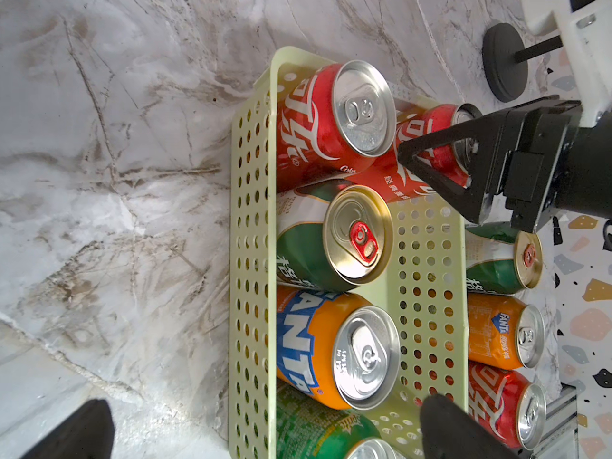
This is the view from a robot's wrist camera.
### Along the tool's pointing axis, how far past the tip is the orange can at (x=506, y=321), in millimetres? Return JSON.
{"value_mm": 156}

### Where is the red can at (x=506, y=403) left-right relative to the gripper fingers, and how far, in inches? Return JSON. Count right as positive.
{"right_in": 8.4}

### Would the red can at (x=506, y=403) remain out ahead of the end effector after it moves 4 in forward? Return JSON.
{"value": true}

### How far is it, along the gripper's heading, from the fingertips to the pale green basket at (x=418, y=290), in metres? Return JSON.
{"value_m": 0.206}

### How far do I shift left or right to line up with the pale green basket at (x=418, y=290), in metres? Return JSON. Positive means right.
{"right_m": 0.157}

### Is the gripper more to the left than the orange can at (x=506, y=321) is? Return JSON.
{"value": true}

